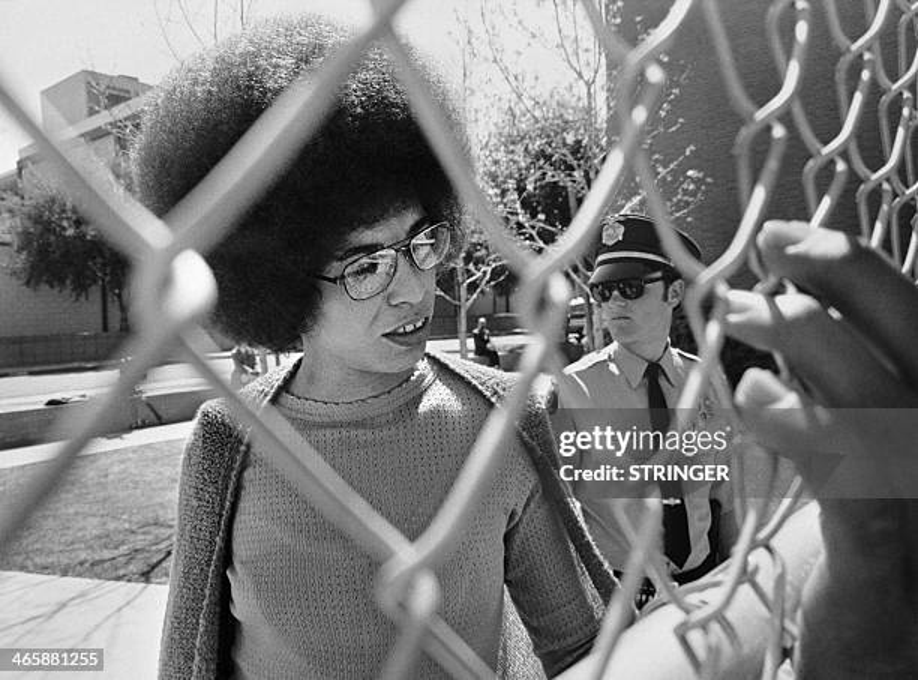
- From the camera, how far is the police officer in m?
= 2.66
